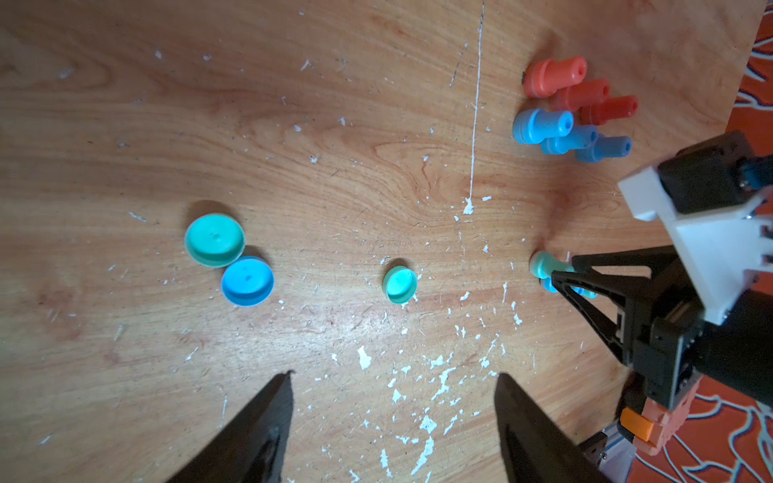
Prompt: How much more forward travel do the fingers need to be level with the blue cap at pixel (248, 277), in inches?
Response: Roughly 2.6 inches.

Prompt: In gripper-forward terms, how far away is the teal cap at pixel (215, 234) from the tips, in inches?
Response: The teal cap at pixel (215, 234): 2.6 inches.

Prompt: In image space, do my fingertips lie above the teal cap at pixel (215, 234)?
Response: No.

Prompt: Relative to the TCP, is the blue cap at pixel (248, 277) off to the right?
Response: no

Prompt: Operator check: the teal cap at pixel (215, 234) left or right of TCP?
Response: Confirmed: left.

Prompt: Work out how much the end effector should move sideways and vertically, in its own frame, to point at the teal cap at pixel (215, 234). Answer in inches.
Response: Move 3.7 inches to the left and 0.9 inches up.

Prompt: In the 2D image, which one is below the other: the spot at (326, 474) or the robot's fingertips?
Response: The spot at (326, 474) appears below the robot's fingertips in the 2D image.

